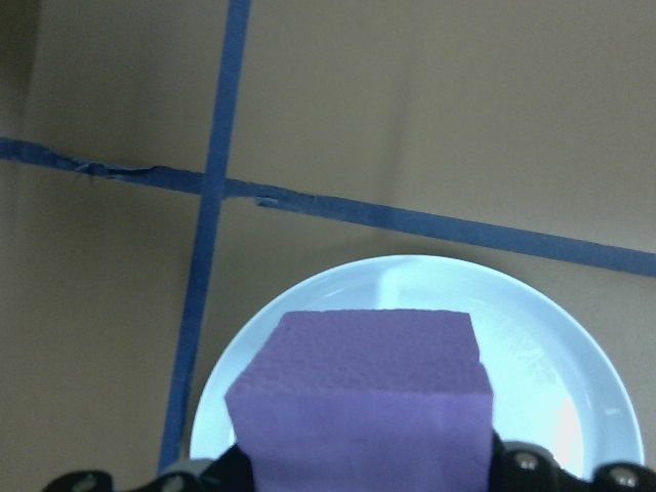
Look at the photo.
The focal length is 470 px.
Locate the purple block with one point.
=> column 363, row 400
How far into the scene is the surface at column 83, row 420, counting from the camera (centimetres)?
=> Roughly 23.9 centimeters
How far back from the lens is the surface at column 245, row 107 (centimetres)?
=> Roughly 21.8 centimeters
